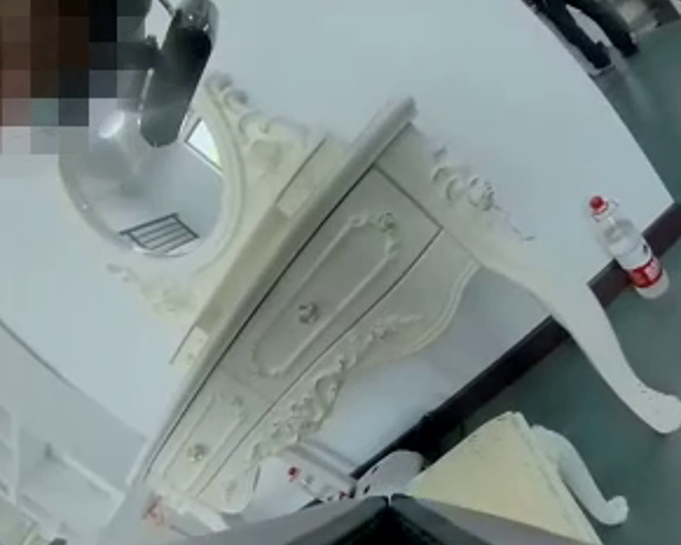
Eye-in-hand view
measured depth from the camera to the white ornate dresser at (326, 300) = 48 cm
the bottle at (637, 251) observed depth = 66 cm
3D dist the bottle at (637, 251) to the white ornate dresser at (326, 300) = 74 cm
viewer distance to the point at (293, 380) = 55 cm
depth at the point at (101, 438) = 119 cm
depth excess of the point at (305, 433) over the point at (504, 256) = 16 cm
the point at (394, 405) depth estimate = 103 cm
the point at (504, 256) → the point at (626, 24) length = 306 cm
